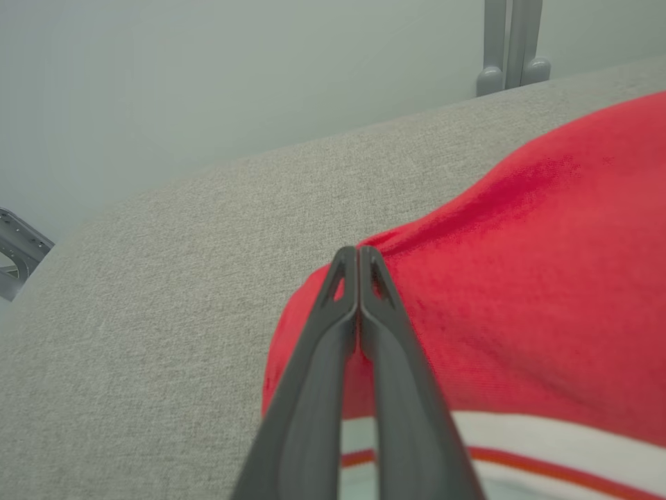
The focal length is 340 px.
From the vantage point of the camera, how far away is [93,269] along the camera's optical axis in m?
0.249

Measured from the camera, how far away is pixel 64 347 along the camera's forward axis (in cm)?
20.8

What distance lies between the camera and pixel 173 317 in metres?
0.191

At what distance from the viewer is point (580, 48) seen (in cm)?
46.5

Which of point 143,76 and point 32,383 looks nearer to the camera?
point 32,383

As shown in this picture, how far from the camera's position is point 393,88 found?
52.2 centimetres

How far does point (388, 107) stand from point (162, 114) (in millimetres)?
371

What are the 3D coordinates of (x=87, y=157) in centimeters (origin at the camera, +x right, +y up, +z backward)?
(-44.5, 16.7, -61.4)

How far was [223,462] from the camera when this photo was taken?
0.135m

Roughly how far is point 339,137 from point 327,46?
287mm

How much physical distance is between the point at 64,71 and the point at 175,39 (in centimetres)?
18.6

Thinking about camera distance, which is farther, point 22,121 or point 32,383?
point 22,121

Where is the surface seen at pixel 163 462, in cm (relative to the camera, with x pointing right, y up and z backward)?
(-7.1, -8.9, -14.4)

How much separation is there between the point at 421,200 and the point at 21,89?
66.4 centimetres

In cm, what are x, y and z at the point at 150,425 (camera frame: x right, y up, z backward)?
(-8.2, -7.9, -15.5)

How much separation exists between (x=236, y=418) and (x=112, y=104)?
58.7cm

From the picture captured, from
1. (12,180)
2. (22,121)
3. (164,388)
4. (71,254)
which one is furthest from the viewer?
(12,180)

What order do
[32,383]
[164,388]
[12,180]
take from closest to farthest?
[164,388] < [32,383] < [12,180]

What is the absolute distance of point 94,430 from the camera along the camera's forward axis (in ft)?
0.538

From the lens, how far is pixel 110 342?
19.6 cm

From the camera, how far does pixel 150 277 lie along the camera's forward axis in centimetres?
22.1

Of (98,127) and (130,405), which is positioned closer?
(130,405)

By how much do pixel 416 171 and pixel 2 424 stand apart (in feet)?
0.914
